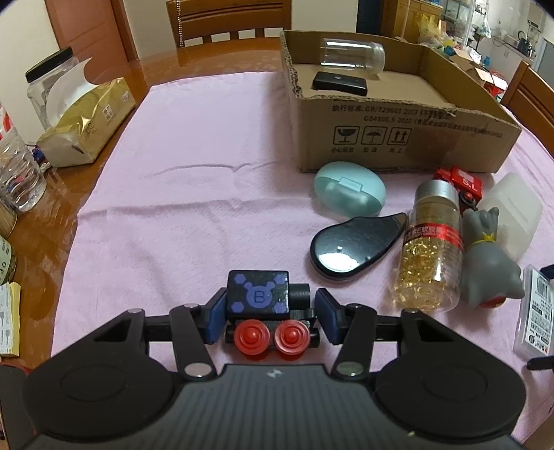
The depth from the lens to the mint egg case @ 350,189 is 19 cm.
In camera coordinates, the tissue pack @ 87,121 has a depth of 23 cm.
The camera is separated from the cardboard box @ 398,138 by 19 cm.
